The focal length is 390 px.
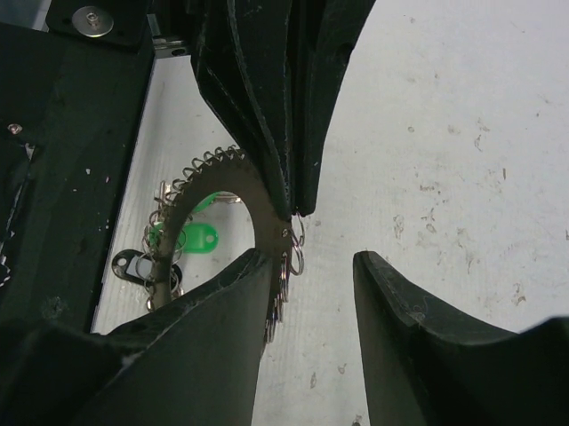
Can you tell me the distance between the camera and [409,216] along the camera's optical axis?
1.117 ft

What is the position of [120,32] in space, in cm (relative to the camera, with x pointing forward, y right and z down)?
(33.1, -13.5, -15.0)

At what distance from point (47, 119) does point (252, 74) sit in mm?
239

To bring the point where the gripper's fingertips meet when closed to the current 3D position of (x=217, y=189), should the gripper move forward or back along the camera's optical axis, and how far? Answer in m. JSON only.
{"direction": "forward", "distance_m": 0.075}

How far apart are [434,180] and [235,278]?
0.968ft

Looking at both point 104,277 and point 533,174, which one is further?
point 533,174

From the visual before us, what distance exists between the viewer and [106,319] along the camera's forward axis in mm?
274

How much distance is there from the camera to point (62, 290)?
274mm

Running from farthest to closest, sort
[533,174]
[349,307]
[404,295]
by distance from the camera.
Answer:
[533,174] > [349,307] > [404,295]

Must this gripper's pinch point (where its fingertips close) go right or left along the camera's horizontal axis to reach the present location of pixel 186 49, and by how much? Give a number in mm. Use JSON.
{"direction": "left", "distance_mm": 54}

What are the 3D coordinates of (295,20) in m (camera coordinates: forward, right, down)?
(0.130, 0.004, -0.065)

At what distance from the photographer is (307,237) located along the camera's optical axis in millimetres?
317

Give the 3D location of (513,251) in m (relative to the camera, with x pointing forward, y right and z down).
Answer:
(0.351, 0.220, 0.037)

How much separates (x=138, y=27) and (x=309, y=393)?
12.92 inches

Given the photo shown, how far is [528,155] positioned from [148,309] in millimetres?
393

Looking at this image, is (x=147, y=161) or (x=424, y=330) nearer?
(x=424, y=330)

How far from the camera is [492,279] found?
1.113 ft

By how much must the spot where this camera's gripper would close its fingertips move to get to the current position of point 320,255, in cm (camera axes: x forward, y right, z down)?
(16.6, 2.0, 1.7)

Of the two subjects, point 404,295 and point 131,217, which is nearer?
point 404,295

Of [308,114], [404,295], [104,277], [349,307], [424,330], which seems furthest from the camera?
[349,307]

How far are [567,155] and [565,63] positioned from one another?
0.131 metres

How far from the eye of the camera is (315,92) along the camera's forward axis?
0.484 feet

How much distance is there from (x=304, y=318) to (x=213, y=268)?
79 millimetres

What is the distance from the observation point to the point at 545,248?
0.359m

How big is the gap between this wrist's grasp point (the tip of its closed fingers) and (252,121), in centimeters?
6.4

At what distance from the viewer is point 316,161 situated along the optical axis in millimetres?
169

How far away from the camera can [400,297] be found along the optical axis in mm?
93
